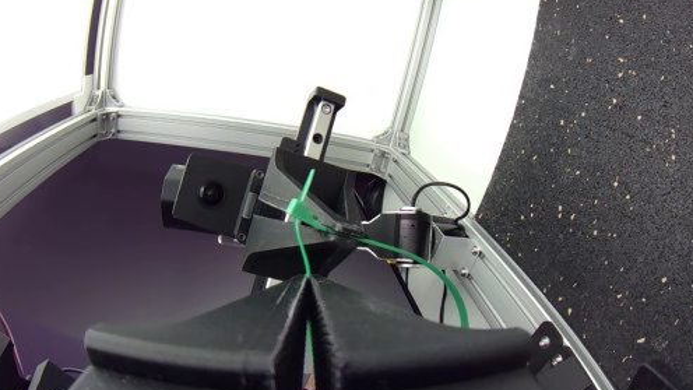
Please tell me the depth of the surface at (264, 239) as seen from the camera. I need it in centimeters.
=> Looking through the camera, the surface at (264, 239) is about 14.5 centimeters away.
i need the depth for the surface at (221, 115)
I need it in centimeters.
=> The distance from the camera to the surface at (221, 115) is 70.0 centimeters.
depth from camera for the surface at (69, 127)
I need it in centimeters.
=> The surface at (69, 127) lies at roughly 44.7 centimeters from the camera.
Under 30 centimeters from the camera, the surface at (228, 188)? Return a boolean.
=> True
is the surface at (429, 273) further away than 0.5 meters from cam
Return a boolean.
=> True
